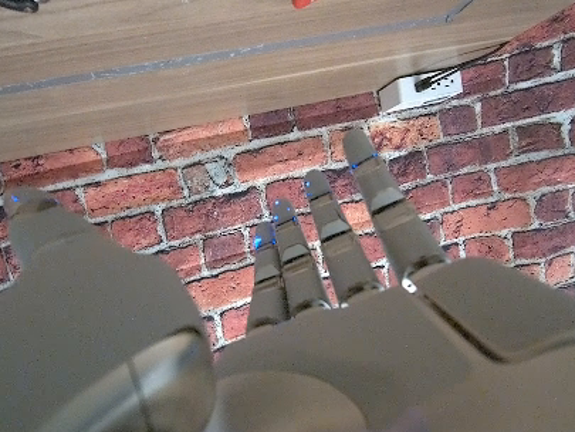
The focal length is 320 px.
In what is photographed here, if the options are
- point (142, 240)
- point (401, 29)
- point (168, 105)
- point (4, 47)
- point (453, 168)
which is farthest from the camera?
point (453, 168)

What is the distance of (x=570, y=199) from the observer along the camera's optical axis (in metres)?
0.780

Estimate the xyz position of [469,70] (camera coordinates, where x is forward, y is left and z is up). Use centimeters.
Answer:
(74.5, -39.3, 29.0)

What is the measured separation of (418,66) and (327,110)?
178 millimetres

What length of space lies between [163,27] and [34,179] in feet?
1.492

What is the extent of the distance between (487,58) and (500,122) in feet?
0.425

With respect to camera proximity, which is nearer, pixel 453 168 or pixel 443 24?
pixel 443 24

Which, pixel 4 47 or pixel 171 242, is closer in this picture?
pixel 4 47

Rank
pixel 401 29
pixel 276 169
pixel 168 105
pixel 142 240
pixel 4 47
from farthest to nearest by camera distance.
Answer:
pixel 276 169 > pixel 142 240 > pixel 168 105 > pixel 401 29 > pixel 4 47

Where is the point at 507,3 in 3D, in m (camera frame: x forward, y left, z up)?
(0.451, -0.283, 0.251)

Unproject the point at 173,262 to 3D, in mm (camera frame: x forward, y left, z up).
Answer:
(591, 221, -83)

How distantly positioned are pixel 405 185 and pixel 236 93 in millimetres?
426

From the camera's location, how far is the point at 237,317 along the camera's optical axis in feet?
2.028

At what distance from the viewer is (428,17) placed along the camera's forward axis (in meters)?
0.427

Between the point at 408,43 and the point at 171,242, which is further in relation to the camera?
the point at 171,242

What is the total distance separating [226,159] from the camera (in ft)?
2.051

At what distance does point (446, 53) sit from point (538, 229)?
460 mm

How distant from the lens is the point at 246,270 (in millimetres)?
626

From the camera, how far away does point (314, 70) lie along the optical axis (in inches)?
19.85

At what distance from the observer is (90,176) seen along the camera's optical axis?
1.878 feet

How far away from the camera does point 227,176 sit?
0.623 meters

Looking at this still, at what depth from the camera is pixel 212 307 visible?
1.982ft

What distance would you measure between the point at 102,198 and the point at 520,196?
90.0cm
